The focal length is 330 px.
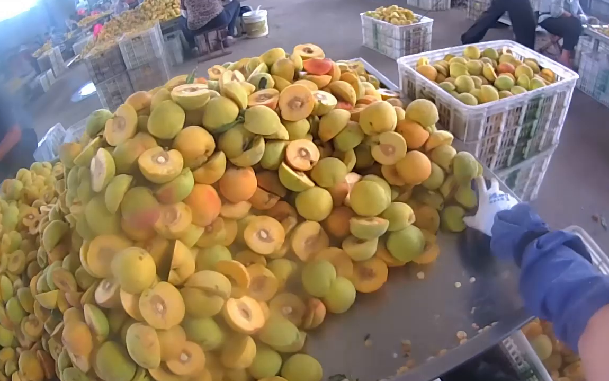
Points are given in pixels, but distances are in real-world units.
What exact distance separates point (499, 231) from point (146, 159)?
0.533m

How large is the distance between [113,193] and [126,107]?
15.2 centimetres

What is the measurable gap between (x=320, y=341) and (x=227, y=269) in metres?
0.192

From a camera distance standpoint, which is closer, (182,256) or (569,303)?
(569,303)

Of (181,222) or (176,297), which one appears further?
(181,222)

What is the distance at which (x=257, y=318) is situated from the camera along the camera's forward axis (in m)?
0.450

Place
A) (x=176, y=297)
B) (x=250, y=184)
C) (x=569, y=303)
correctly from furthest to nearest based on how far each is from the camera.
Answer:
(x=250, y=184), (x=176, y=297), (x=569, y=303)

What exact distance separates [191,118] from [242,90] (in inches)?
3.94

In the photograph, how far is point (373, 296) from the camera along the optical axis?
555 mm

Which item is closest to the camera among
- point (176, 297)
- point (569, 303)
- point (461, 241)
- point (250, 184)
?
point (569, 303)

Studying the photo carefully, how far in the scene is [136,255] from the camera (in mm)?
388

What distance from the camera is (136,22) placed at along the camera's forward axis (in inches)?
115.34

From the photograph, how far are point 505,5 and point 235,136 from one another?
186.1 cm

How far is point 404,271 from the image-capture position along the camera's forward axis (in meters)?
0.574

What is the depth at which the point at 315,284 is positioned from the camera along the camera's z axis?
0.500 meters

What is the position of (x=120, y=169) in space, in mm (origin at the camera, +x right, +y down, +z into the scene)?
(-282, -27, 439)

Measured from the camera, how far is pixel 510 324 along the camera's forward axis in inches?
15.88

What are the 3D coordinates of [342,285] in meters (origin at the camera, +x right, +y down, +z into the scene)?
(0.057, 0.149, 0.497)

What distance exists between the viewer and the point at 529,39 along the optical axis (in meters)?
1.416

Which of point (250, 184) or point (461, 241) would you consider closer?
point (250, 184)

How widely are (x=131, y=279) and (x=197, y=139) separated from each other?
0.748 feet

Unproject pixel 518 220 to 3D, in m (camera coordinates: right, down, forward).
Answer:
(0.311, 0.048, 0.403)

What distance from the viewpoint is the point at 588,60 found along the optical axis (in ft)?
4.857
